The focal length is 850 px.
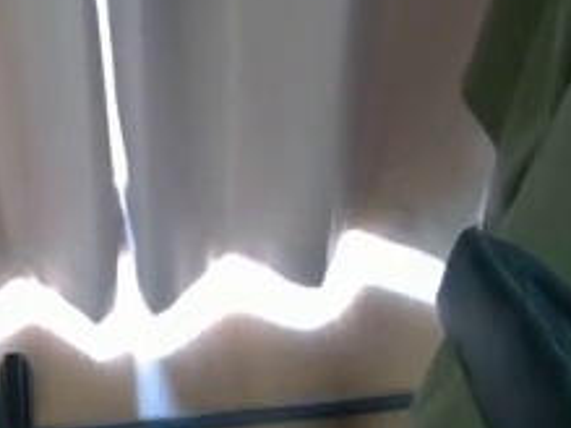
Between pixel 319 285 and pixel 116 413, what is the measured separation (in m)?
0.297

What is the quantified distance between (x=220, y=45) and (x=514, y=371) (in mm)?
722

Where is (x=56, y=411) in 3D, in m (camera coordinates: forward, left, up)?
(0.944, 0.263, -0.228)

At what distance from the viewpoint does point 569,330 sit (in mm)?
124

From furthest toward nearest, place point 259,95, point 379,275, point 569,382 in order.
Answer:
point 379,275 > point 259,95 > point 569,382

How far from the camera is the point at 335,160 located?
0.957 m

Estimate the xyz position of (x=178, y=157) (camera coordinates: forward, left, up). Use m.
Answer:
(0.890, 0.112, 0.058)

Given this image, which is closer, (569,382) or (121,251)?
(569,382)

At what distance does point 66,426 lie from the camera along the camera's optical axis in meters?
0.920

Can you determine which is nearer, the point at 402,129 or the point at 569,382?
the point at 569,382

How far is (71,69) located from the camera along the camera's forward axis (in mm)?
776

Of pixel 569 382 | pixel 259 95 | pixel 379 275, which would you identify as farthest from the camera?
pixel 379 275

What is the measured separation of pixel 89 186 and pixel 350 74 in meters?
0.279

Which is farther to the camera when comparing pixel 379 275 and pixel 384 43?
pixel 379 275

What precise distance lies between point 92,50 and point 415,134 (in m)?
0.380

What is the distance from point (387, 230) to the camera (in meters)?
1.086

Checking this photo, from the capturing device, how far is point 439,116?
967 millimetres

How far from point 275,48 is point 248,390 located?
393 millimetres

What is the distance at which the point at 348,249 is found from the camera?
1.090 m

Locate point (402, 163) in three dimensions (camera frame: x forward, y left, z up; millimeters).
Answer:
(1011, -122, 53)

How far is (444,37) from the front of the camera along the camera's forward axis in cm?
89.7

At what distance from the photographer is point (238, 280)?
106.8 centimetres

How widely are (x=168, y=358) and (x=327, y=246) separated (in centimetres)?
23.0
